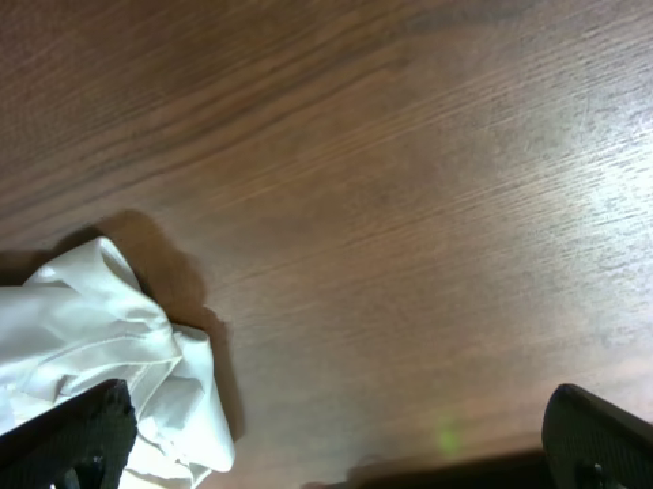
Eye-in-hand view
**Question:** Is the spot at pixel column 256, row 197 in front of the spot at pixel column 128, row 322, as seen from the camera? Reply YES or NO.
**Answer:** YES.

**Question:** Is the spot at pixel column 157, row 179 in front of the spot at pixel column 599, row 50, as seen from the camera? Reply YES or NO.
**Answer:** NO.

**Question:** Is the spot at pixel column 606, row 169 in front of the spot at pixel column 532, row 381, as seen from the camera? Reply YES or NO.
**Answer:** YES.

**Question:** Not the pixel distance, the real one: how far is the spot at pixel column 128, row 322 from the spot at pixel column 606, row 169 (cm)? Roughly is fine.
**Answer:** 27

**Question:** How far away from the viewer does the spot at pixel column 319, row 94 sit (cm)? Roughly is fine.
**Answer:** 19

